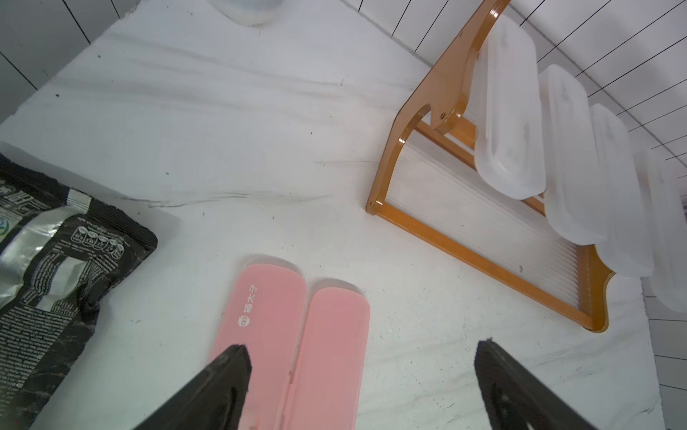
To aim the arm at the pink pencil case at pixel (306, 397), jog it 2.0 inches left and 7.6 inches down.
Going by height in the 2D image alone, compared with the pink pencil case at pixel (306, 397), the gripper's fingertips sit higher.
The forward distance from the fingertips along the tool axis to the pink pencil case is 3.4 inches.
